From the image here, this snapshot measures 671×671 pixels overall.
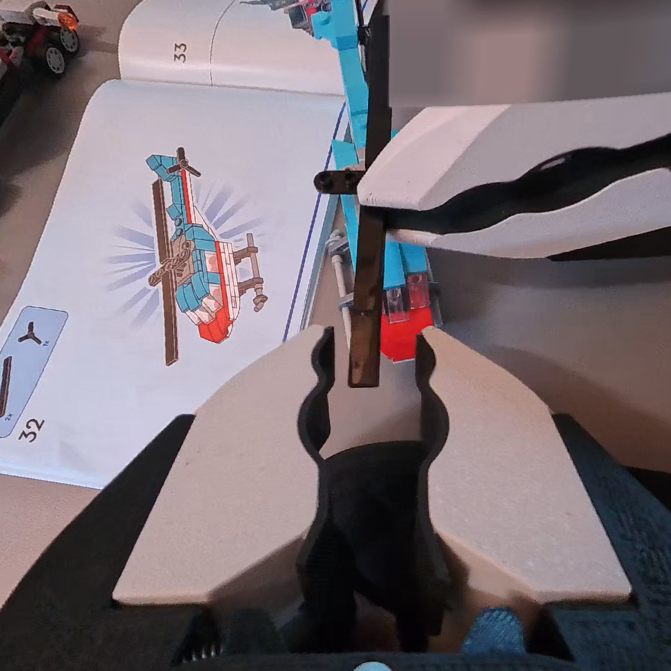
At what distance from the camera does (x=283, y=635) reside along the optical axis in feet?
0.44

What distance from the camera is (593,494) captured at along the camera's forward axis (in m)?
0.07

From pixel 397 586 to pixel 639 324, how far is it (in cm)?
13.4

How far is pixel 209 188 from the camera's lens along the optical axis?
0.753 ft

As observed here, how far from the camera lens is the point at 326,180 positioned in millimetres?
152

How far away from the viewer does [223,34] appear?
25.4 centimetres

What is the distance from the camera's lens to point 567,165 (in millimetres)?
134

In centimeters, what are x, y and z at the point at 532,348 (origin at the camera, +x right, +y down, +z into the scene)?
(7.8, 0.6, 17.8)

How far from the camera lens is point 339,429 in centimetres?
17.6

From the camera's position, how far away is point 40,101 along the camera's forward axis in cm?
27.1

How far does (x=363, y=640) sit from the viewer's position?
0.13 m

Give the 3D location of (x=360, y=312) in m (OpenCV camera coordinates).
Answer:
(0.008, -0.006, 0.139)

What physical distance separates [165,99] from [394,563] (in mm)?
241

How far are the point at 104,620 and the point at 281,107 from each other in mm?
235

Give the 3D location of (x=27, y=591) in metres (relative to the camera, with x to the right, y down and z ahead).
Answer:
(-0.041, 0.035, 0.065)
